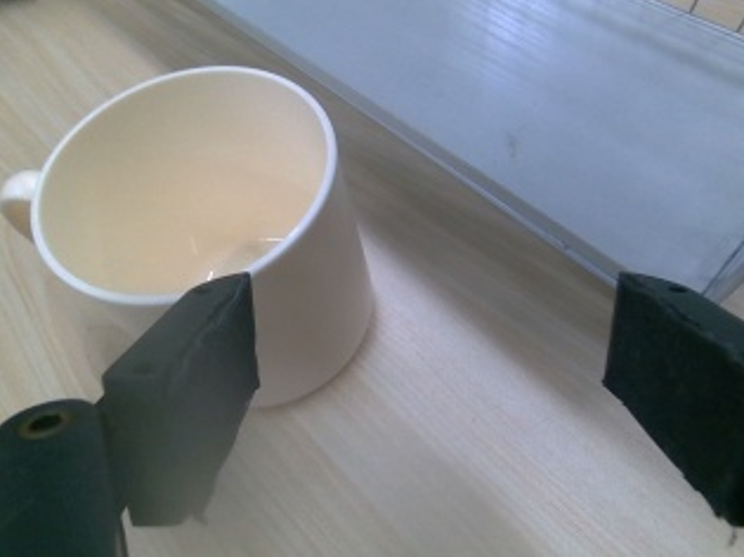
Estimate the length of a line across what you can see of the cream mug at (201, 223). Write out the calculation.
Real size ≈ 11.4 cm
Edges: (122, 95), (305, 393)
Size in pixels = √((305 − 122)² + (393 − 95)²) = 350 px
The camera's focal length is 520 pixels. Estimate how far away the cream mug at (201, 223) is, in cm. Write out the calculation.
Depth = focal length × real size ÷ size in pixels = 520 × 11.4 ÷ 350 = 16.9 cm
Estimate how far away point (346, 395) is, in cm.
19.4
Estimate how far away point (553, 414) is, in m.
0.185
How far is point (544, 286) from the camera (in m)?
0.210
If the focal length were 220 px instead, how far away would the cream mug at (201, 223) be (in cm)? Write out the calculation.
Depth = focal length × real size ÷ size in pixels = 220 × 11.4 ÷ 350 = 7.2 cm
